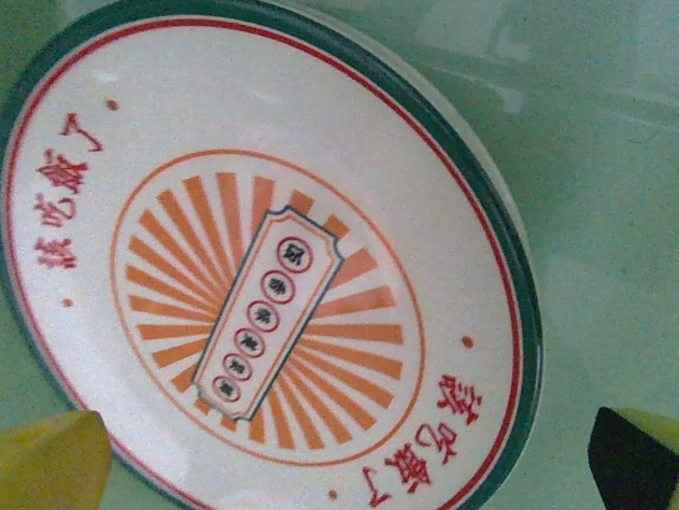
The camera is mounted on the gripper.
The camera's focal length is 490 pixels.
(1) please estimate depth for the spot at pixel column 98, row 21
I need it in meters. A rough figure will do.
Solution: 0.12
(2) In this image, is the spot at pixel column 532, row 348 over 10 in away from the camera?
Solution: no
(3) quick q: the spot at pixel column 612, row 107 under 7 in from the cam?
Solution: yes
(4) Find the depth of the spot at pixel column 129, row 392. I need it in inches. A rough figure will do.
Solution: 7
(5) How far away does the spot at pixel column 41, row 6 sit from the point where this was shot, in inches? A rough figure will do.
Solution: 6
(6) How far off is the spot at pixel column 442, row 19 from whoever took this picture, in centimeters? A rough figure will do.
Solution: 12
